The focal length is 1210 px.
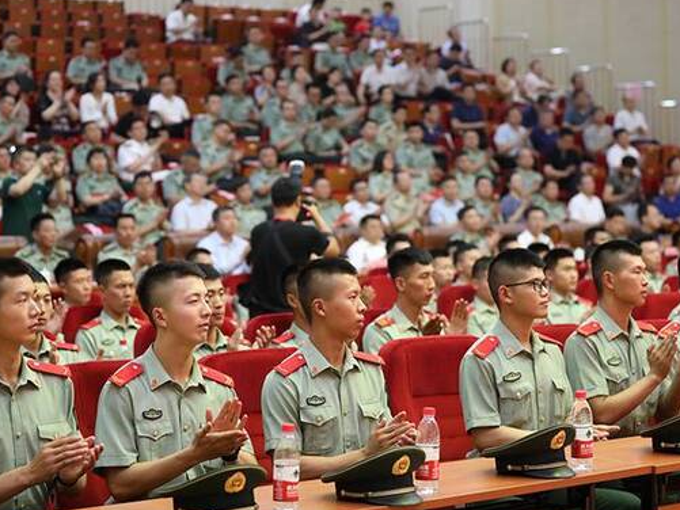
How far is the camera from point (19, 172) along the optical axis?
10115 millimetres

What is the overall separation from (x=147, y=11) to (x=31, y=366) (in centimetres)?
1370

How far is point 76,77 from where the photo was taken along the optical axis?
43.9 feet

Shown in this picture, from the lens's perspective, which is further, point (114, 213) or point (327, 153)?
point (327, 153)

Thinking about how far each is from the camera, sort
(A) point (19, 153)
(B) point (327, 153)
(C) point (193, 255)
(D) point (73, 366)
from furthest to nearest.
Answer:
(B) point (327, 153) → (A) point (19, 153) → (C) point (193, 255) → (D) point (73, 366)

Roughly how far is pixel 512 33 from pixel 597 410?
13001 millimetres

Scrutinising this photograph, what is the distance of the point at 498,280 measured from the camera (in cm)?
472

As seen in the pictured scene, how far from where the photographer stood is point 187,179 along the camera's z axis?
1113cm

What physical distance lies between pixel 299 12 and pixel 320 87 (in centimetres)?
254

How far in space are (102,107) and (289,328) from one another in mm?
6838

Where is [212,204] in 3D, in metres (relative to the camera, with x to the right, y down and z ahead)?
(-1.14, -0.45, 10.80)

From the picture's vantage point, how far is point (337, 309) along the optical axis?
436 cm

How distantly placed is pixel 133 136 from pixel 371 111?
3.57 m

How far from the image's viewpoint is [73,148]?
37.7 feet

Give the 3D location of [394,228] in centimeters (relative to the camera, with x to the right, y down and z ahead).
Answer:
(50, -25, 1127)

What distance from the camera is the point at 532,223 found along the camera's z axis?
10777 millimetres

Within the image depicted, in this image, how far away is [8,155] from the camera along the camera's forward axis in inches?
417

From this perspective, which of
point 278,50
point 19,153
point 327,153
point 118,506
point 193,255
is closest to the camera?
point 118,506

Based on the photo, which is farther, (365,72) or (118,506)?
(365,72)

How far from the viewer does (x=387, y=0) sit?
18.5 m

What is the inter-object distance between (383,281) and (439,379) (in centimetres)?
332

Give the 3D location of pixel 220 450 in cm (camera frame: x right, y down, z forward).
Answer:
(-35, 57, 355)

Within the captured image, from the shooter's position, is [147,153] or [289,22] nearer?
[147,153]
